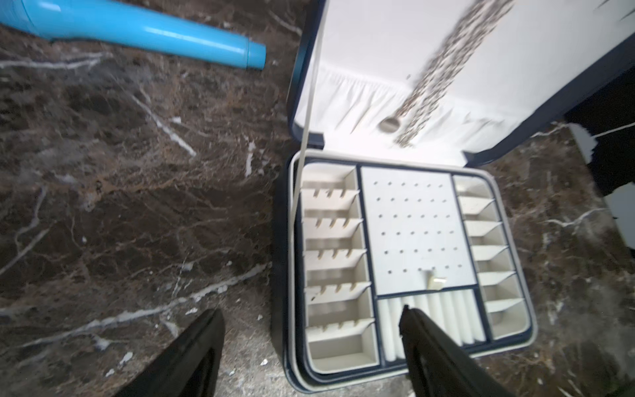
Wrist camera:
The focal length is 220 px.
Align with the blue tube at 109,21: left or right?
left
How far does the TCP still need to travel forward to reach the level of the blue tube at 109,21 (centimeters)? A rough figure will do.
19 cm
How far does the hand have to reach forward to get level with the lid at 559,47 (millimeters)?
144 mm
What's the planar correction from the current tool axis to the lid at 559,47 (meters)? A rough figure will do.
right by 0.20 m / up by 0.10 m
